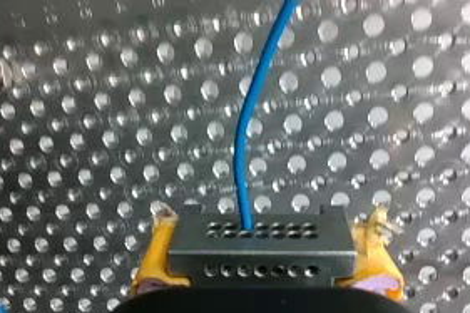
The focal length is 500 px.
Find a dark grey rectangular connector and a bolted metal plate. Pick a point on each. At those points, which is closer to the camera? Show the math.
Dark grey rectangular connector: at (296, 250), depth ≈ 11.6 cm
Bolted metal plate: at (434, 112), depth ≈ 22.6 cm
Comparison: 11.6 < 22.6
Answer: dark grey rectangular connector
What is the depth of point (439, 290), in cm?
25.0
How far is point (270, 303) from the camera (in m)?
0.084
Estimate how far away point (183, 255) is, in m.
0.117
